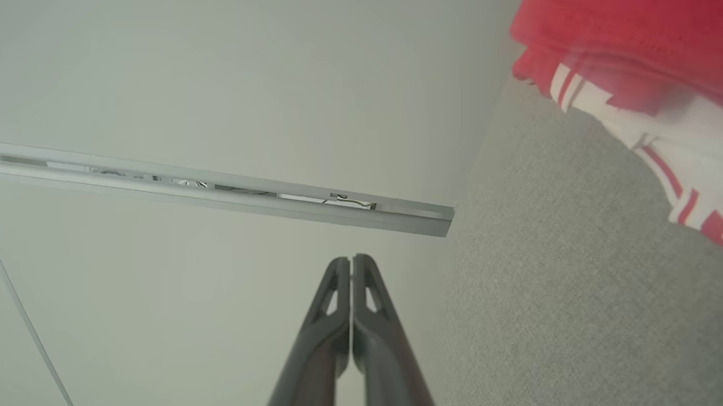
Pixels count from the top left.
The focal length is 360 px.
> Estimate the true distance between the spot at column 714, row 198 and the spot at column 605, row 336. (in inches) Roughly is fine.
It comes to 3 in.
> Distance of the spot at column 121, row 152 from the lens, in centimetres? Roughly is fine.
Around 69 cm.
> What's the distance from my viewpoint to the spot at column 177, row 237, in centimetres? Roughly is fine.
78 cm, roughly.
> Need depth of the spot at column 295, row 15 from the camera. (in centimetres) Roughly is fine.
I'd estimate 58 cm.
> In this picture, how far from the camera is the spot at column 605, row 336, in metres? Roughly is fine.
It's about 0.17 m away.
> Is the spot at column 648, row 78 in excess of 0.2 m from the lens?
No
